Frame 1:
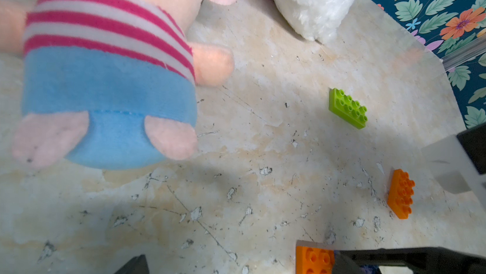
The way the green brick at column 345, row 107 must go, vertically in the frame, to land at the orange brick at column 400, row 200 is down.
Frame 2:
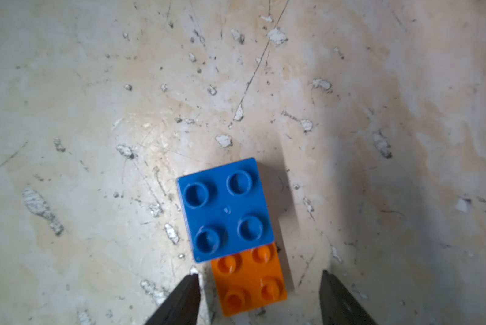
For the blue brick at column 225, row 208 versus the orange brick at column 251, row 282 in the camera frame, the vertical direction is up.
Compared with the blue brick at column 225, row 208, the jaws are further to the right in the image.
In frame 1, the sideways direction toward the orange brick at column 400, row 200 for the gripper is right.
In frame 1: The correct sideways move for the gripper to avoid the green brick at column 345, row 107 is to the left.
